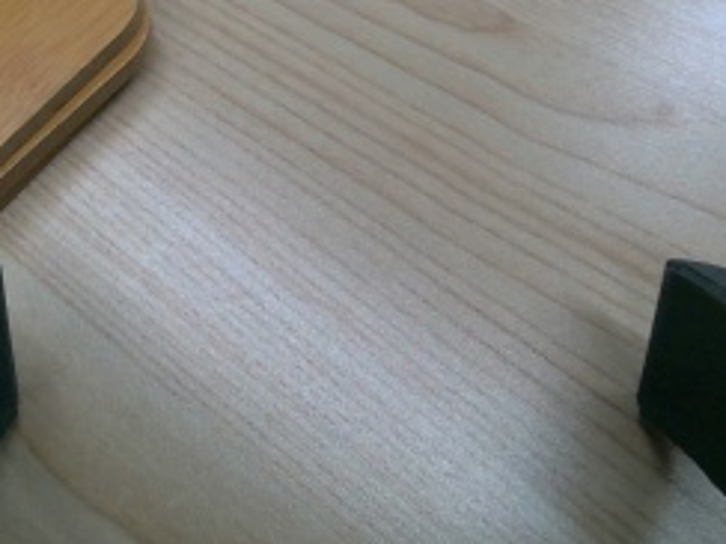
Question: From the camera's viewpoint, is the surface at (483, 114) closer in than the surface at (632, 500)?
Answer: no

Question: How far off is the surface at (605, 518) from whoever took this picture, in inches?
Answer: The camera is 3.8 in from the surface at (605, 518).

Question: I'd like the distance from the camera to the surface at (635, 126). In inches, please.
Answer: The surface at (635, 126) sits about 4.8 in away.

